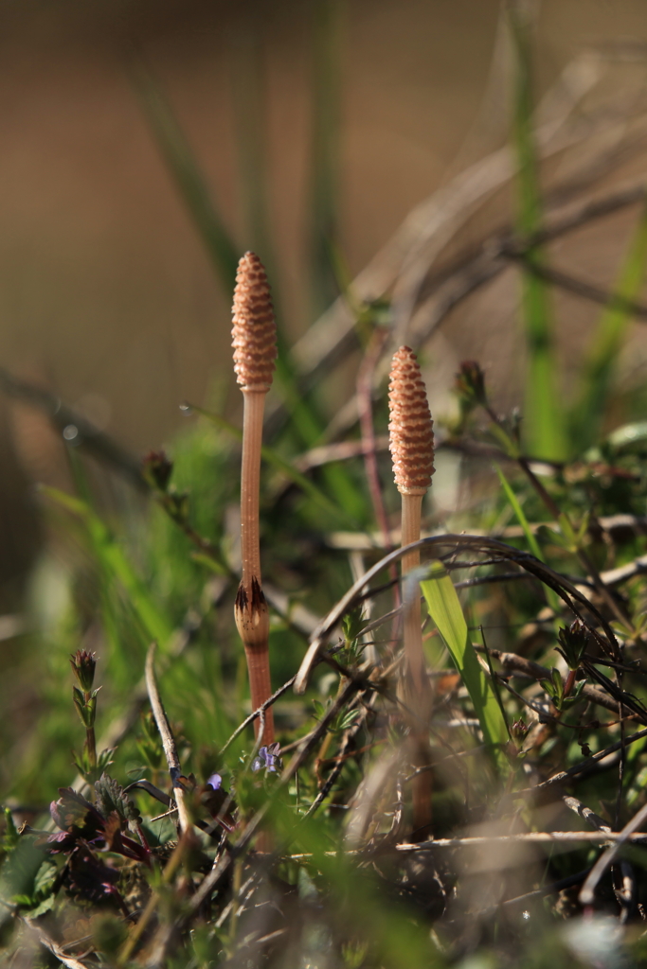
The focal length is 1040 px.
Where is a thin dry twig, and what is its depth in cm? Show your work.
Location: (166, 741)
Opposite edges: (151, 644), (188, 831)
Size in pixels = √((188 − 151)² + (831 − 644)²) = 191 px
Physical size ≈ 3.5 cm
Depth = focal length × physical size / size in pixels = 1040 × 3.5 / 191 = 19.1 cm
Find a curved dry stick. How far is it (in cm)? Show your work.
Location: (454, 542)
Opposite edges: (317, 627), (567, 580)
Size in pixels = √((567 − 317)² + (627 − 580)²) = 254 px
Physical size ≈ 4.3 cm
Depth = focal length × physical size / size in pixels = 1040 × 4.3 / 254 = 17.6 cm
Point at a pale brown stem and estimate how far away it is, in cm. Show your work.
Location: (250, 565)
Opposite edges: (247, 388), (265, 742)
Size in pixels = √((265 − 247)² + (742 − 388)²) = 354 px
Physical size ≈ 6.3 cm
Depth = focal length × physical size / size in pixels = 1040 × 6.3 / 354 = 18.5 cm
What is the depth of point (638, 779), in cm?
20.2
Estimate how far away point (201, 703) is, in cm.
22.5
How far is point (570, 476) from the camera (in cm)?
26.1
